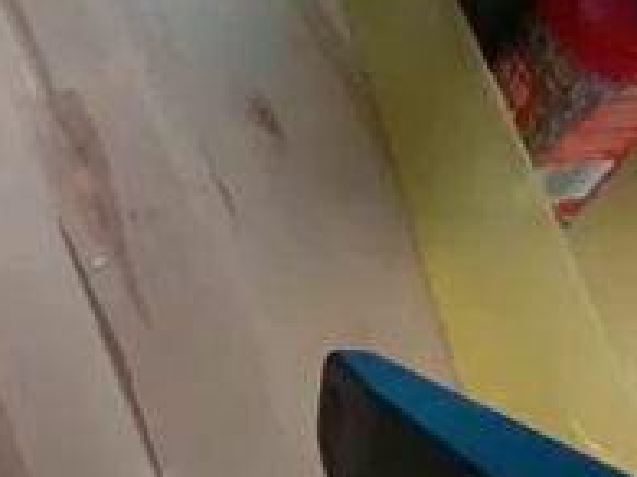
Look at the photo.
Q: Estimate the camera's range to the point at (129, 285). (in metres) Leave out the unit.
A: 0.305
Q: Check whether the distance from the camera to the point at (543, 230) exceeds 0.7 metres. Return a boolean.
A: false
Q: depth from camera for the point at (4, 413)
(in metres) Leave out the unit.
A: 0.266
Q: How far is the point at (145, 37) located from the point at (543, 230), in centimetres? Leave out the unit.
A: 15.2
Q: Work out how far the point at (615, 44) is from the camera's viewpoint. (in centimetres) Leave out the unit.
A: 31.3
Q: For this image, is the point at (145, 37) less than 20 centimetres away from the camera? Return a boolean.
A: false
